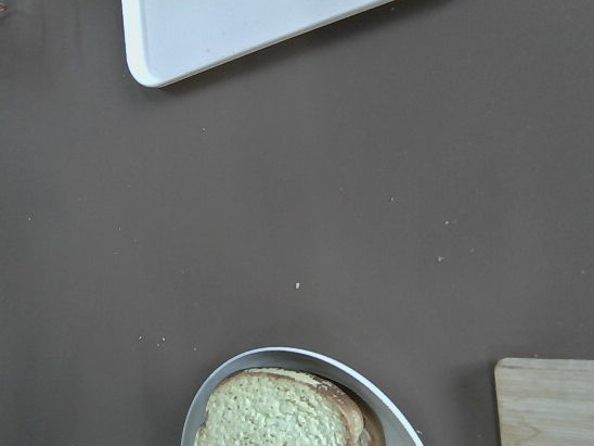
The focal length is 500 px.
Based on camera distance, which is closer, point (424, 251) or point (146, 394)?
point (424, 251)

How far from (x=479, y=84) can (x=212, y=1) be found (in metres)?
0.216

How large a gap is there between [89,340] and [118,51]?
0.269 metres

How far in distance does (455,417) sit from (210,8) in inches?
13.34

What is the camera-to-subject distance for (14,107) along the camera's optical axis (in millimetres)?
529

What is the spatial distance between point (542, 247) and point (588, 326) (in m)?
0.046

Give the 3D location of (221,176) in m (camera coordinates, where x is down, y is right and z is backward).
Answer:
(-0.036, -0.059, -0.389)

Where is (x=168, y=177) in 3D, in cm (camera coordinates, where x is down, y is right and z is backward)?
(-3.8, -10.8, -41.8)

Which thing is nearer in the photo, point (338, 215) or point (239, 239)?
point (338, 215)

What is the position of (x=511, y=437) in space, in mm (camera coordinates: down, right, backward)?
(116, 115, -272)

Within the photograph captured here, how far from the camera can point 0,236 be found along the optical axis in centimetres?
54.5

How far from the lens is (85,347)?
0.474m

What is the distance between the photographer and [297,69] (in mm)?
355

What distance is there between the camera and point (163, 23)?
0.416m

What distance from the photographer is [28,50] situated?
51.6 centimetres

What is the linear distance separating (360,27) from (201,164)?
159mm

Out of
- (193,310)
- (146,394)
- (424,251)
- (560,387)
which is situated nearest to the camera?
(560,387)

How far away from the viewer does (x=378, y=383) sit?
326mm

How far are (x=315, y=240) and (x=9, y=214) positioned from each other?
377mm

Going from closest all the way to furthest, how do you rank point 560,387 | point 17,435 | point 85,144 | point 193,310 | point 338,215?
1. point 560,387
2. point 338,215
3. point 193,310
4. point 85,144
5. point 17,435

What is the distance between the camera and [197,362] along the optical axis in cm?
40.3

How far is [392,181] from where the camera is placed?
32.1cm

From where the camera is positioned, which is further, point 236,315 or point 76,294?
point 76,294
